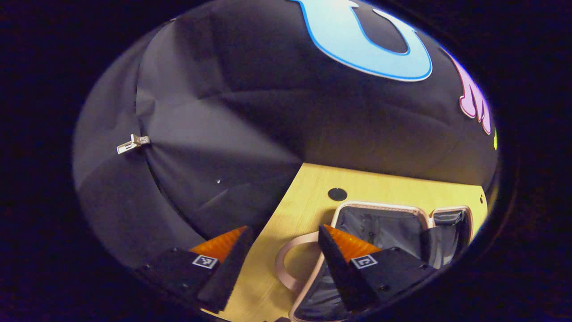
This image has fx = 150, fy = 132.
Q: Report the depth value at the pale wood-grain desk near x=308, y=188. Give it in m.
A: The pale wood-grain desk near x=308, y=188 sits about 0.399 m away.
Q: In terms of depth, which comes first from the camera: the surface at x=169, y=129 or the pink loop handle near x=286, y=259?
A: Closer: the pink loop handle near x=286, y=259
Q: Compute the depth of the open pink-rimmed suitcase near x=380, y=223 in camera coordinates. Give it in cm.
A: Close to 23.3 cm.
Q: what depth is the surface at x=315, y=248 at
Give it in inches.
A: 9.3 in or so.
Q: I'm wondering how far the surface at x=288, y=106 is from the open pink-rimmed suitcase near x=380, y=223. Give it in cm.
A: Roughly 36.1 cm in a straight line.
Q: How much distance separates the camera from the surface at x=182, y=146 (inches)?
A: 13.7 in or so.
